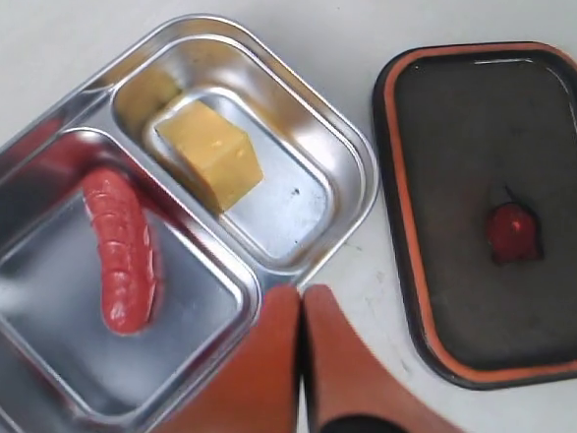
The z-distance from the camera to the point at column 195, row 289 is 28.6 cm.
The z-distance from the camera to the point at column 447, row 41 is 33.6 cm.
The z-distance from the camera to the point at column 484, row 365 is 28.8 cm.
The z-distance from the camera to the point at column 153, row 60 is 25.7 cm.
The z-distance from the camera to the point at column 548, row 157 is 32.3 cm.
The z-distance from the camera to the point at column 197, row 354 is 27.9 cm.
